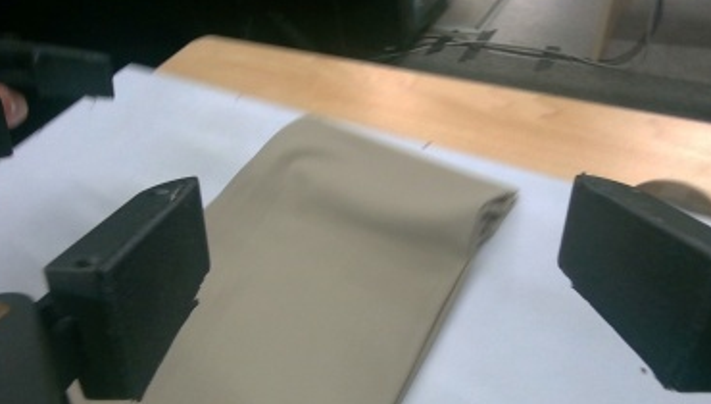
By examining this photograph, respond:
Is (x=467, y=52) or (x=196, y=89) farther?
(x=467, y=52)

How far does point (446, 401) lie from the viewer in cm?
19.2

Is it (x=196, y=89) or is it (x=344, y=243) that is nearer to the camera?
(x=344, y=243)

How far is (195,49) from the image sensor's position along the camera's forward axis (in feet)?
1.760

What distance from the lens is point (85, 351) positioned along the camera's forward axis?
62 mm

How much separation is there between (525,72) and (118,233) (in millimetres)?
1529

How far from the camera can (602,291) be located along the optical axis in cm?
8.6

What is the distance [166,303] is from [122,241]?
0.015 metres

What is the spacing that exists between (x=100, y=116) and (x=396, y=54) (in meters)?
1.306

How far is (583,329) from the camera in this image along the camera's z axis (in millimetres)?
198

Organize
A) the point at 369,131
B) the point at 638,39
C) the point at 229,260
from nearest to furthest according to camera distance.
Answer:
the point at 229,260, the point at 369,131, the point at 638,39

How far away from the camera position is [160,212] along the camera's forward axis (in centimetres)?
7.8

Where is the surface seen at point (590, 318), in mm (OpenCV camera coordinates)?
(114, 56, 201)

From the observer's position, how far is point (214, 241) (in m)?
0.287

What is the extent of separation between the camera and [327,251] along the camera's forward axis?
0.856 feet

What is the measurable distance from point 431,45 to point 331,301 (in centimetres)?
157.0

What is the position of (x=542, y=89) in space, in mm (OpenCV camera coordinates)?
(596, -358, 1328)

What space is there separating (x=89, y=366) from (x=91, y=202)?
1.106 ft

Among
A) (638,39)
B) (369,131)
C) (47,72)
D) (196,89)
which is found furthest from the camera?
(638,39)

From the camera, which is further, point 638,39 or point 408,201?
point 638,39

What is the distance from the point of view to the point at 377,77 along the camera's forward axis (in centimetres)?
40.6

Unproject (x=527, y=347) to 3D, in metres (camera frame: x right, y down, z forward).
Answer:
(0.083, 0.070, 0.199)

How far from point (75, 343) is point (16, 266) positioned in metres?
0.339
